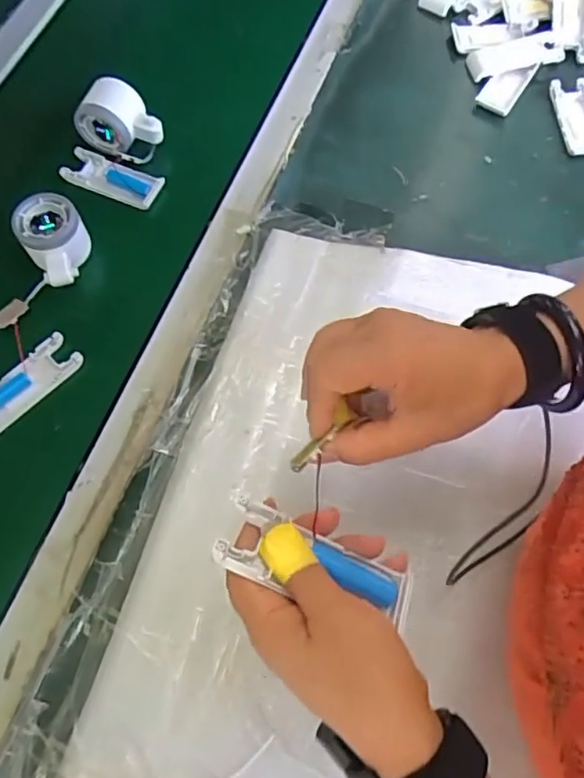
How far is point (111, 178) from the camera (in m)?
0.599
